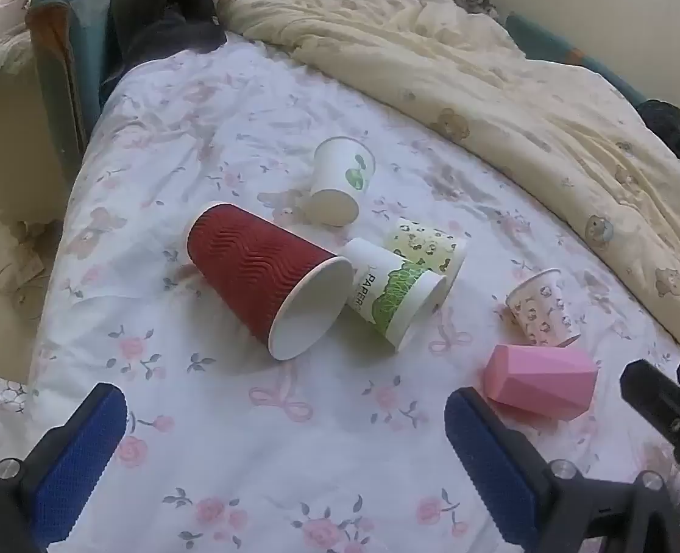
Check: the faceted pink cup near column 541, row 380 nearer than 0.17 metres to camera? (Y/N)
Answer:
N
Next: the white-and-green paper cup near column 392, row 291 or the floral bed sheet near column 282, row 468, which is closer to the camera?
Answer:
The floral bed sheet is nearer.
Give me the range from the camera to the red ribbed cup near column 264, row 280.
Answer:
0.244 metres or so.
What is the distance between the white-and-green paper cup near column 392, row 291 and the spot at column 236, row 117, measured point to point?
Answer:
Approximately 0.360 metres.
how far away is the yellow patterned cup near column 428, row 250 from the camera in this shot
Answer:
Around 0.327 metres.
